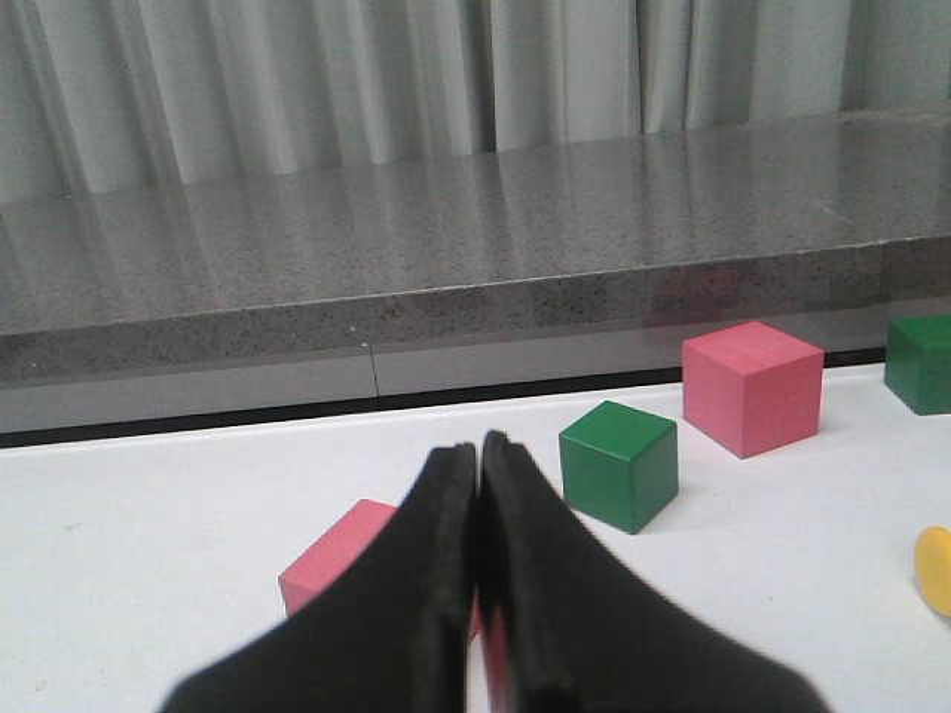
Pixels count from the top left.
Operator: Is the green cube located at <618, 449> more than 0.2 meters in width? Reply YES or NO.
Robot: NO
Operator: What's the distance to the pink cube located at <751, 375> from the camera position? Use a full sentence.
Robot: Measured from the camera, the pink cube located at <751, 375> is 0.438 meters away.
Operator: the depth at the green cube located at <618, 449>? Use a full sentence.
Robot: The camera sees the green cube located at <618, 449> at a depth of 0.395 meters.
Operator: Quick check: how far is the pink cube located at <751, 375> from the green cube located at <618, 449>? Use a full sentence.
Robot: Between the pink cube located at <751, 375> and the green cube located at <618, 449>, the distance is 0.104 meters.
